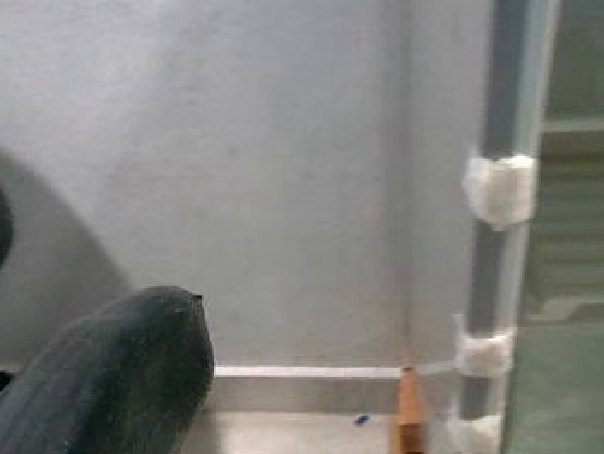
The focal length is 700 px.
Operator: Is the spot at column 378, row 211 less than 0.4 m out from the lens?
Robot: no
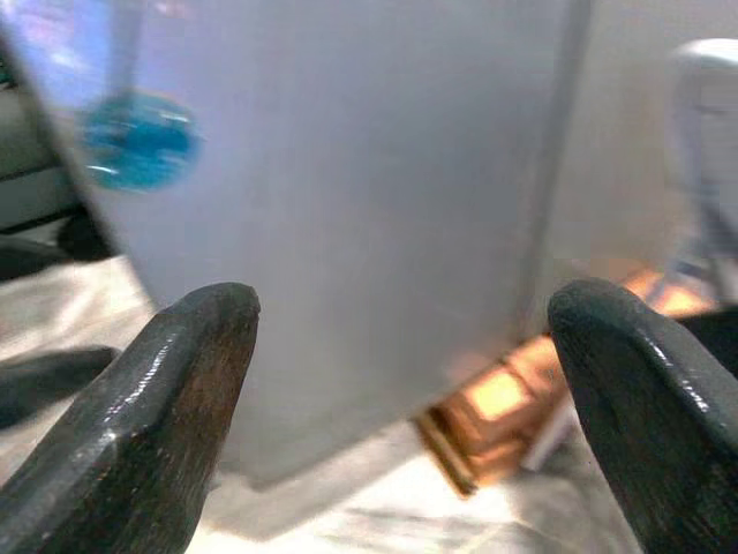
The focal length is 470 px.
Operator: Is the spot at column 212, row 353 less than 0.1 m out from the lens?
Robot: yes
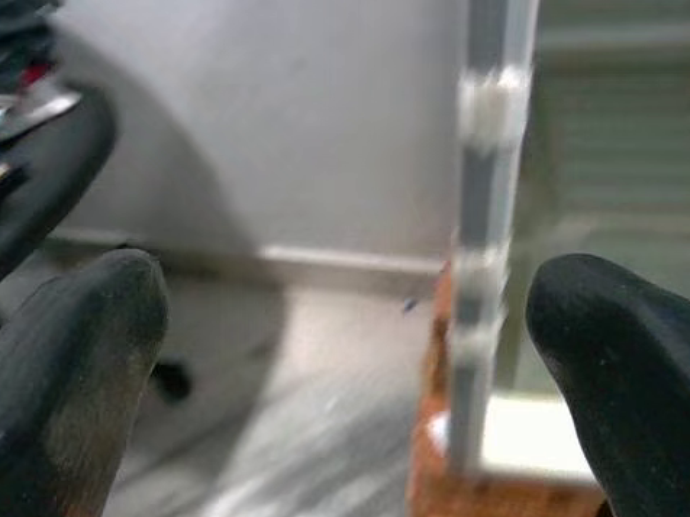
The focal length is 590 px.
Operator: Is the spot at column 683, row 154 less than 0.23 m out from the lens?
Robot: no
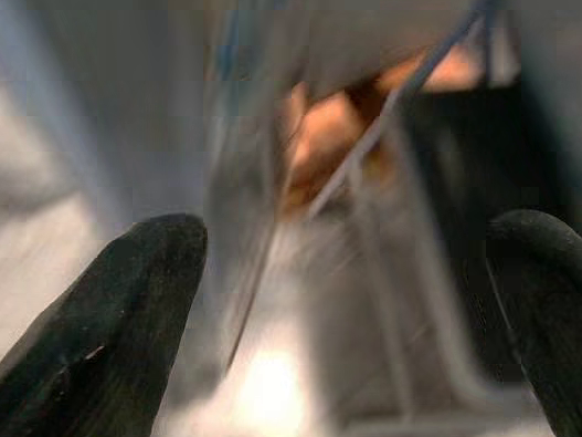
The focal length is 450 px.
Operator: Is the spot at column 516, row 259 less than 0.06 m out from the lens?
Robot: no
